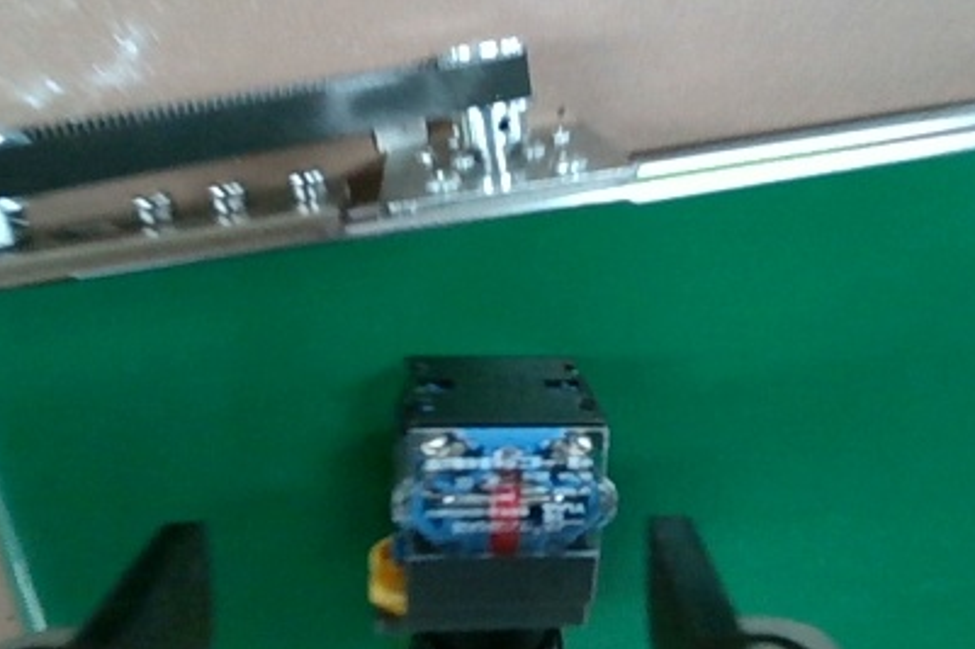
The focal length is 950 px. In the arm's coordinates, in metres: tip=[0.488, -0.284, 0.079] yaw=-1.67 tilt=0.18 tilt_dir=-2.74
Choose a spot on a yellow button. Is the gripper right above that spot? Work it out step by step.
Yellow button: pixel (390, 582)
Spot straight below the gripper: (429, 556)
Offset right in the image ≈ -0.006 m
Offset up in the image ≈ -0.006 m
Image right, in the arm's axes = (cos(yaw), sin(yaw)) = (cos(-1.67), sin(-1.67)) = (-0.099, -0.995)
Image up, in the arm's axes = (-sin(yaw), cos(yaw)) = (0.995, -0.099)
Move = offset right × image right + offset up × image up = -0.006 × (-0.099, -0.995) + (-0.006) × (0.995, -0.099) = (-0.005, 0.007) m
Goal = tip + move = (0.488, -0.284) + (-0.005, 0.007) = (0.483, -0.277) m
Length of the move = √((-0.005)² + 0.007²) = 0.009 m
Lined up (within 0.02 m)? 0.009 < 0.02, so yes
